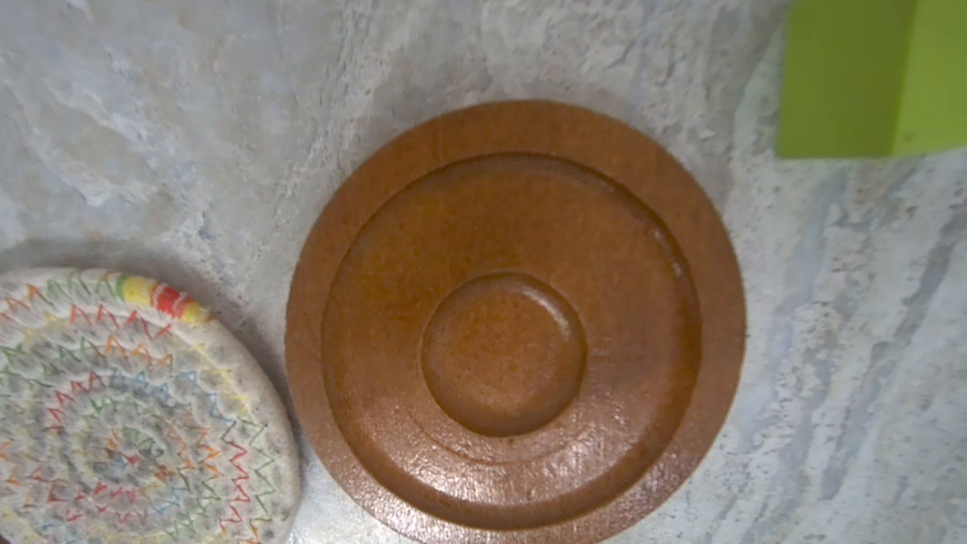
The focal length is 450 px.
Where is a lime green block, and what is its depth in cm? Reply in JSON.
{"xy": [937, 55], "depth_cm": 7.1}
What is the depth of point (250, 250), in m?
0.121
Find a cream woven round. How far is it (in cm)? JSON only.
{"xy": [123, 437], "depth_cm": 13.5}
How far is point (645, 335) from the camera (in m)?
0.112
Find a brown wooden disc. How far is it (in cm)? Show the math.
Location: (517, 303)
Opposite edges: (287, 329), (744, 329)
Apparent size = 744 - 287 = 457 px
True size ~ 11.1 cm
Depth = focal length * true size / apparent size = 450 * 11.1 / 457 = 10.9 cm
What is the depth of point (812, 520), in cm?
13.2
